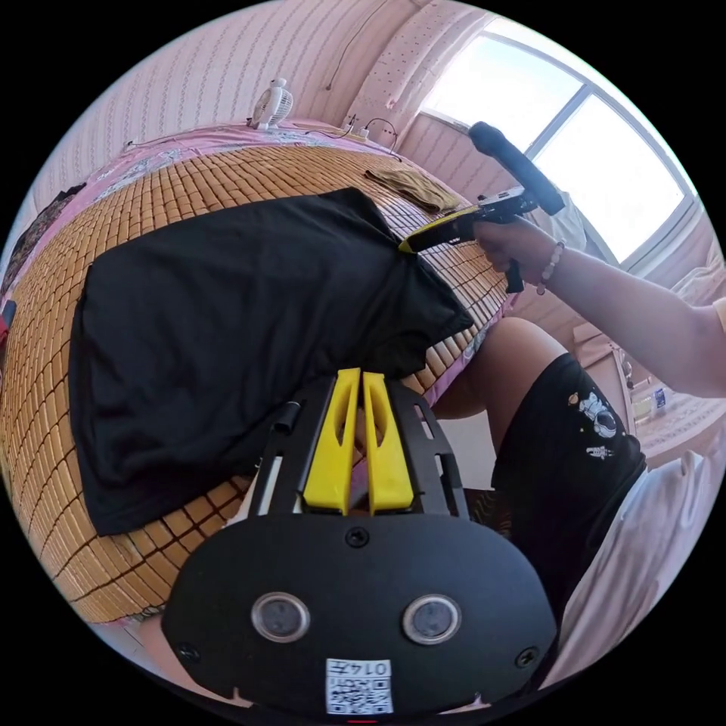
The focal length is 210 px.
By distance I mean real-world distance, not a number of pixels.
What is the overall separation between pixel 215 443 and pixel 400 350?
0.615ft

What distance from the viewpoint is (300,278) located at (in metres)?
0.198

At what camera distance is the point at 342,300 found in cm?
21.0

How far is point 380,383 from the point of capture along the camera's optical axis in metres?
0.112

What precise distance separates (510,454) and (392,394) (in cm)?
28.0

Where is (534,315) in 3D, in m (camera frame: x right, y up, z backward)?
(1.232, 0.402, -1.243)

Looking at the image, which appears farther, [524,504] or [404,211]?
[404,211]

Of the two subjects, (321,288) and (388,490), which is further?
(321,288)

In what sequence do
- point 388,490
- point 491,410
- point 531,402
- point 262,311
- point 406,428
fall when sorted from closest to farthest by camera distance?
point 388,490, point 406,428, point 262,311, point 531,402, point 491,410

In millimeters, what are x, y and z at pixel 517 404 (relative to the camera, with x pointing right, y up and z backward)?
(225, -51, -267)

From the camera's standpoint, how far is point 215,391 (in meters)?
0.141

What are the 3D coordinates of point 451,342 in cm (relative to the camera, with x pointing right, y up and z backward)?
(11.3, 3.7, -27.0)

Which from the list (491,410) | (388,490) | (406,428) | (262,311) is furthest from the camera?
(491,410)

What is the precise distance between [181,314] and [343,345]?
6.28 inches

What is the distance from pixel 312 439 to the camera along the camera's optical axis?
7.8 centimetres

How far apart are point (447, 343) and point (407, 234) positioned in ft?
0.787

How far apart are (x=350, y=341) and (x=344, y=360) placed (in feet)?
0.068

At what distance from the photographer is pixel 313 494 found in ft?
0.199

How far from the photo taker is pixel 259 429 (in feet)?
0.479

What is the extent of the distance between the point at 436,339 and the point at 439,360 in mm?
25

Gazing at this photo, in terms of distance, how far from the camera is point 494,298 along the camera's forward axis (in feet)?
1.230

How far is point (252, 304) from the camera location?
0.174 meters

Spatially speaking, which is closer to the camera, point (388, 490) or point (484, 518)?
point (388, 490)
